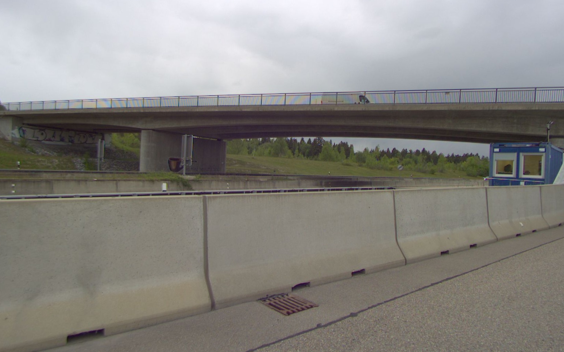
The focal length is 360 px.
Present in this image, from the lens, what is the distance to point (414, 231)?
640cm

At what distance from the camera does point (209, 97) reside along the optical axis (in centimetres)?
3779

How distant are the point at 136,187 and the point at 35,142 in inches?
1657

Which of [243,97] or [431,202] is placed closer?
[431,202]

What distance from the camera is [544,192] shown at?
10930 mm

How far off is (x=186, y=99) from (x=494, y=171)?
29967mm

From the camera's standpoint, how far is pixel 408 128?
125 ft

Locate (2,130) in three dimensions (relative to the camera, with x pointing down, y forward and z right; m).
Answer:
(-6.43, 50.92, -41.56)

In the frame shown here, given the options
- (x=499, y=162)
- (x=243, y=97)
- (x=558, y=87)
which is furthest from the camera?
(x=243, y=97)

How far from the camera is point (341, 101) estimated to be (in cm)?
3801

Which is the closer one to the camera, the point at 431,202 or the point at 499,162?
the point at 431,202

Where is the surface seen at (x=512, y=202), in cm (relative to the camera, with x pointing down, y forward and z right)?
(62, 934, 573)

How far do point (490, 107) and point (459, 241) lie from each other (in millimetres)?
26354

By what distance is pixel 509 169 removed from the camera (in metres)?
21.6

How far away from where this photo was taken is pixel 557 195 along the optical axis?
11.9 meters

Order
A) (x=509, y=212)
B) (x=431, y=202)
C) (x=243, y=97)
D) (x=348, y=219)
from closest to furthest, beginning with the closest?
(x=348, y=219)
(x=431, y=202)
(x=509, y=212)
(x=243, y=97)

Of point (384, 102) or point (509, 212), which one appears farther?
point (384, 102)

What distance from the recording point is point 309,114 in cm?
3587

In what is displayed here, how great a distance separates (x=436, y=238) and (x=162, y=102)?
37909 millimetres

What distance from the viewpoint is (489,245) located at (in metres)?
7.72

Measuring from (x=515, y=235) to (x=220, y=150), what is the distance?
44.5 m

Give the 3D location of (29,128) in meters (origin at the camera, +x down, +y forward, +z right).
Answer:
(-6.83, 51.66, -38.02)

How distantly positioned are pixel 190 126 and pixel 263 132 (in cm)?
1114
